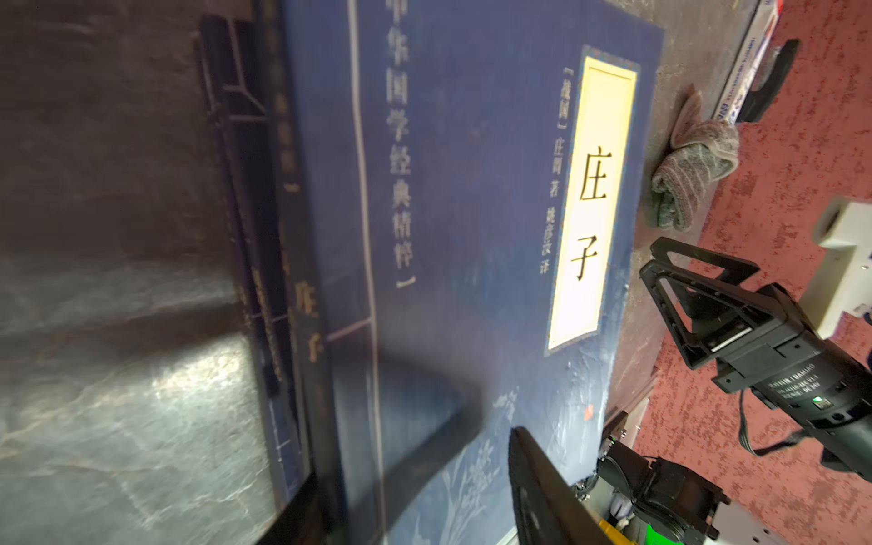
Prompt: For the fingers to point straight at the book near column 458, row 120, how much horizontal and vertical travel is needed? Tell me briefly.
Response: I'd say 0.2 inches to the right and 3.4 inches up.

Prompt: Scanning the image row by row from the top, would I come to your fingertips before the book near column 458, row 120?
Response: No.

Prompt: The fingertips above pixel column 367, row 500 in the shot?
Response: Yes.

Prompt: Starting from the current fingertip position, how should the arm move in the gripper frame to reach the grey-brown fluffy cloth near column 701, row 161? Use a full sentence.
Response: It needs 11.4 inches to the right, 1.5 inches up and 11.0 inches forward.

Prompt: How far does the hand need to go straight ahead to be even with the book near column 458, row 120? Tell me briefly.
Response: Around 0.5 inches to go.

